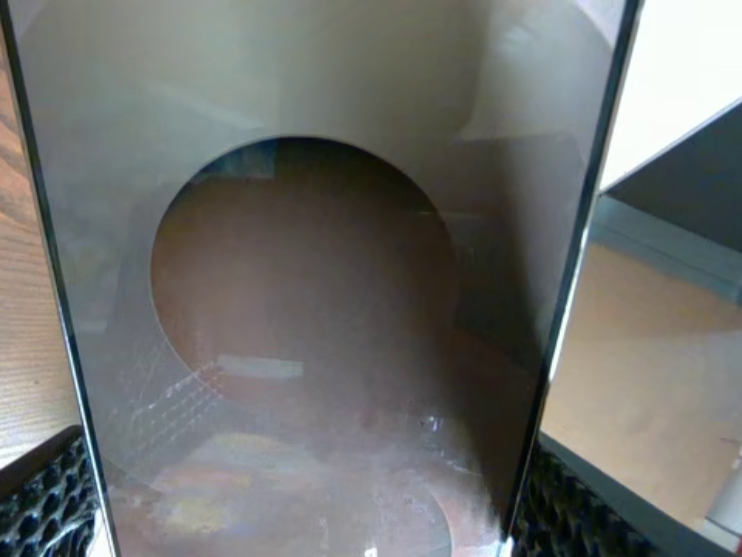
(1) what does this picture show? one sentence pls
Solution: A close-up of a shiny rectangular panel with a big round shape in it, between two black textured gripper fingers.
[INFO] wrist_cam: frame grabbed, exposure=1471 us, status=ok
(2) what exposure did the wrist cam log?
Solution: 1471 us
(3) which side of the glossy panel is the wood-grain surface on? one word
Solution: Left
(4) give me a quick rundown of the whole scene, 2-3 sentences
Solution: A glossy, grey-brown rectangular panel with dark edges fills most of the view, with a large darker circle in its middle and reflections and scuffs on its surface. Black textured gripper fingers show at the bottom left and bottom right. There's a wood-grain surface on the left, and white, dark grey and tan areas on the right.
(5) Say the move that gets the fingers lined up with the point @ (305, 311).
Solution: 0 millimeters right, 33 millimeters up
